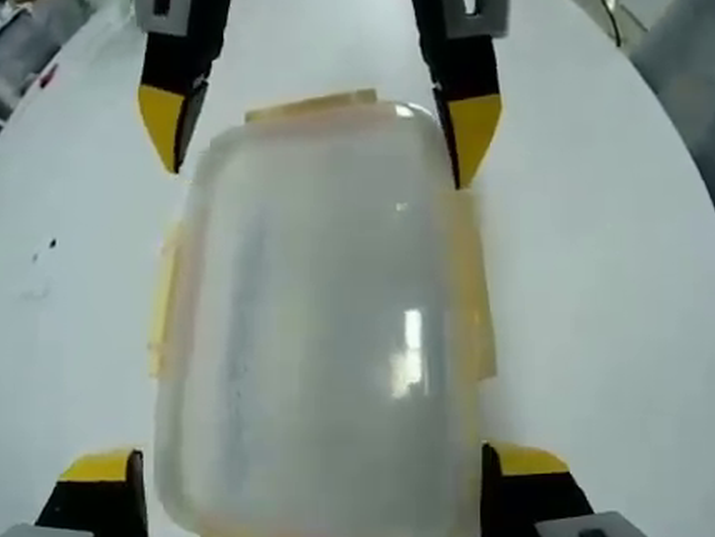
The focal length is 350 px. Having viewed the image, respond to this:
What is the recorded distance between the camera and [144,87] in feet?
0.347

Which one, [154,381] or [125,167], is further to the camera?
[125,167]

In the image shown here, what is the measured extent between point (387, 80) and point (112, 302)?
265 millimetres

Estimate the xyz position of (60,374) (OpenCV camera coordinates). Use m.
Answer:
(-0.223, 0.079, 0.190)

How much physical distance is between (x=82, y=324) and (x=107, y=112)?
281 mm

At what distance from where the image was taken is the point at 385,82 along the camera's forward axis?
0.249 meters

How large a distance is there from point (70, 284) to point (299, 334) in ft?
0.741

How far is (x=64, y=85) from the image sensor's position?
43.9cm

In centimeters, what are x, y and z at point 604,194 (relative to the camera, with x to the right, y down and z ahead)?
(16.3, -5.0, 18.7)

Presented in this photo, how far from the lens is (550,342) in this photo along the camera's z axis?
160 millimetres

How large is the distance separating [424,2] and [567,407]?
183 mm

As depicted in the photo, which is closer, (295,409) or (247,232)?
(295,409)

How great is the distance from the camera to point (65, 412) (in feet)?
0.581

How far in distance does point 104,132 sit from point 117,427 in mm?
321

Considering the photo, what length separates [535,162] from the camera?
0.203 metres

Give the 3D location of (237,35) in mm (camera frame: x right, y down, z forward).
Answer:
(-128, -272, 328)

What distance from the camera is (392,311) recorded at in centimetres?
14.2

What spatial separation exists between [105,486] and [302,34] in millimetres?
382

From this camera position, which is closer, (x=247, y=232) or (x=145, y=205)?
(x=247, y=232)

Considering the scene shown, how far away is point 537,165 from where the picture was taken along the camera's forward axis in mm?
201

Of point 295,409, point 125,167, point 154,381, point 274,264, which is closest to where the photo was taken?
point 295,409

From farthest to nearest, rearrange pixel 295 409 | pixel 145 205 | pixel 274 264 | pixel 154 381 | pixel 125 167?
pixel 125 167 → pixel 145 205 → pixel 154 381 → pixel 274 264 → pixel 295 409

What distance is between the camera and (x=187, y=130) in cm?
12.9
